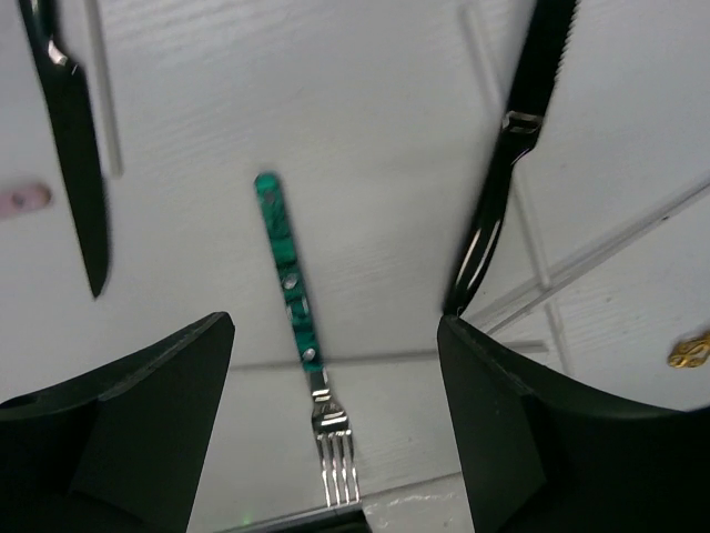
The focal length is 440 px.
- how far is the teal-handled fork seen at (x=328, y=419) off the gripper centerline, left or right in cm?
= 0.9 left
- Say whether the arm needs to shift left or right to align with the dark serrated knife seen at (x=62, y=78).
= left
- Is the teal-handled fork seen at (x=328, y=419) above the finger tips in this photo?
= no
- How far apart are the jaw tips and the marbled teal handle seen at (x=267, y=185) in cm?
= 9.6
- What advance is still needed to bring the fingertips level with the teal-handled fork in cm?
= 2.3
